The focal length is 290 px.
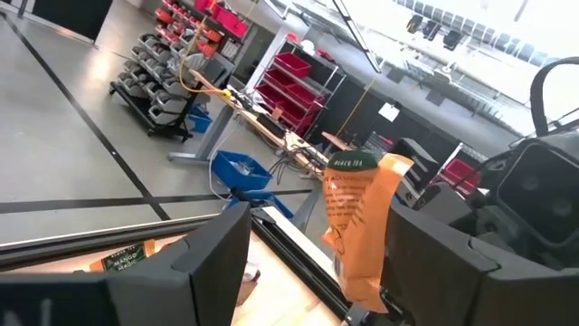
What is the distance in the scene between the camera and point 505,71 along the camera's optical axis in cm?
359.6

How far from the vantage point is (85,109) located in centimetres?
256.8

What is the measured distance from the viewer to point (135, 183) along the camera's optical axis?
207.3 cm

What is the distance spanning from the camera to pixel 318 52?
5.07m

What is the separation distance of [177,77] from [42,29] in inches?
97.49

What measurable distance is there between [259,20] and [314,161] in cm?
419.7

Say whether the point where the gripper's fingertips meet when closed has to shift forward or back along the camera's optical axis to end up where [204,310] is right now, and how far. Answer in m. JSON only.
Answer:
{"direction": "back", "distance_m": 0.046}

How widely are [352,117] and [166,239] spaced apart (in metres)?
4.70

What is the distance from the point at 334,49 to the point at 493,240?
5.42 metres

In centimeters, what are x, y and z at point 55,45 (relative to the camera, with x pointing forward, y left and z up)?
(343.4, 280.1, 142.1)

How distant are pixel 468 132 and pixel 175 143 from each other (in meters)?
4.01

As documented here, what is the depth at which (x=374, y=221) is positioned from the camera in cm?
10.6

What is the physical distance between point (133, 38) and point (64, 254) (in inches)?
209.32

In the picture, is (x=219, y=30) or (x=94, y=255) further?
(x=219, y=30)

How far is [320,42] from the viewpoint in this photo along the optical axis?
205.20 inches

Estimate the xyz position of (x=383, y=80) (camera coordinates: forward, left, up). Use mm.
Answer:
(4800, -1499, 1405)

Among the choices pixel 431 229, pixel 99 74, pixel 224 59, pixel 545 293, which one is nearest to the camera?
pixel 545 293

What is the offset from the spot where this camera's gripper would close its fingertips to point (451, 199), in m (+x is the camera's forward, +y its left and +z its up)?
(0.059, -0.083, -0.001)

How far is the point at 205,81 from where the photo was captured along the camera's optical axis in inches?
100.51

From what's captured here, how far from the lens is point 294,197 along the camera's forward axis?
359.4cm

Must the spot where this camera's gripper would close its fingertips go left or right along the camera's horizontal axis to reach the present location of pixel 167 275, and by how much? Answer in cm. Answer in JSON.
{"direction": "left", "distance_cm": 3.5}

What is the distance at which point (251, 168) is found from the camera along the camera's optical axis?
3342 mm

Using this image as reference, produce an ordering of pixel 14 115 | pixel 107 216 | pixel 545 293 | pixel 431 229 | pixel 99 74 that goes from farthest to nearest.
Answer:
1. pixel 99 74
2. pixel 14 115
3. pixel 107 216
4. pixel 431 229
5. pixel 545 293

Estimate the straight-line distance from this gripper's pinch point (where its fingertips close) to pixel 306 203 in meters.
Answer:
2.23

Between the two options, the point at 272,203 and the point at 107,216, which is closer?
the point at 107,216

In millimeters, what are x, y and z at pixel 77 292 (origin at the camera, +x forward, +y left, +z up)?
(34, 25, -15)
